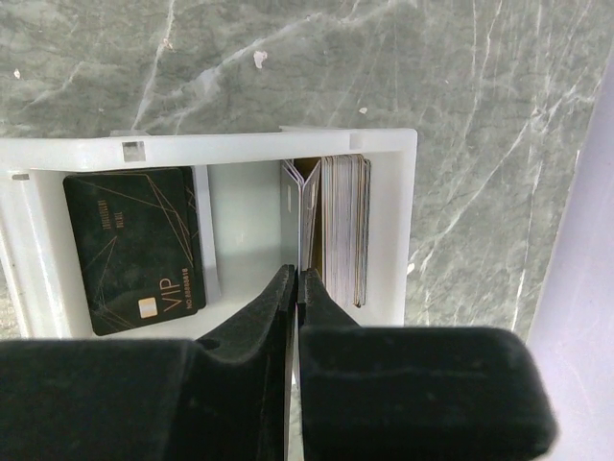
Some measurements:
From where the picture was taken, the spot at pixel (472, 264) is about 13.6 in away.
Going straight from the spot at pixel (237, 181) to the spot at pixel (472, 264) covers 9.2 in.
The spot at pixel (536, 173) sits 13.9 in from the camera.
The camera's distance to the spot at pixel (84, 212) comes out to 6.6 in.
Subtracting the depth of the spot at pixel (237, 181) from that of the spot at pixel (563, 54) gives 4.0 in.
Checking the spot at pixel (562, 181) against the spot at pixel (98, 355), the one with less depth is the spot at pixel (98, 355).
